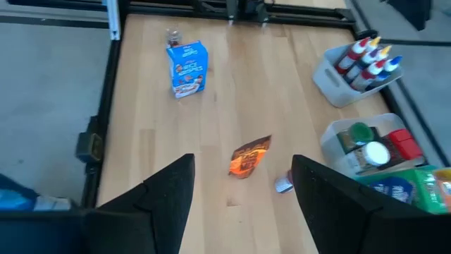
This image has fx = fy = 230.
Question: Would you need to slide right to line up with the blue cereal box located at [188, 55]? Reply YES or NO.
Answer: NO

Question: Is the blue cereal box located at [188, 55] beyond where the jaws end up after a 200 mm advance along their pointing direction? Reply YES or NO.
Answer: YES

